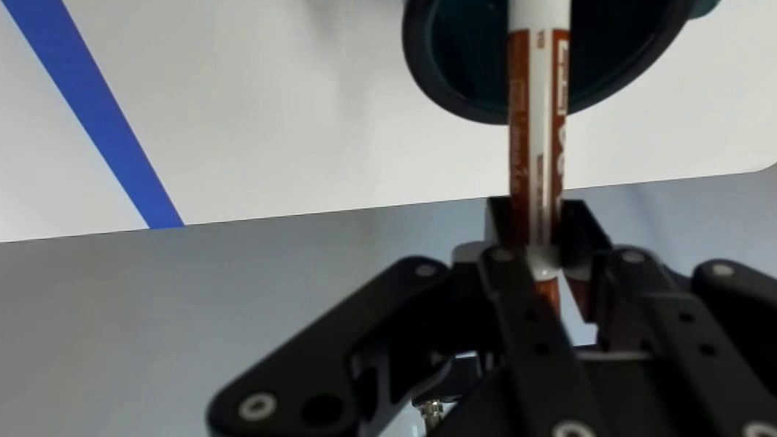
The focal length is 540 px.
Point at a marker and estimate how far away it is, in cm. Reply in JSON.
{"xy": [539, 124], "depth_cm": 15.2}
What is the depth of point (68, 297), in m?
1.02
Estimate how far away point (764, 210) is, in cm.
131.6
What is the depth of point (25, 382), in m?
0.94
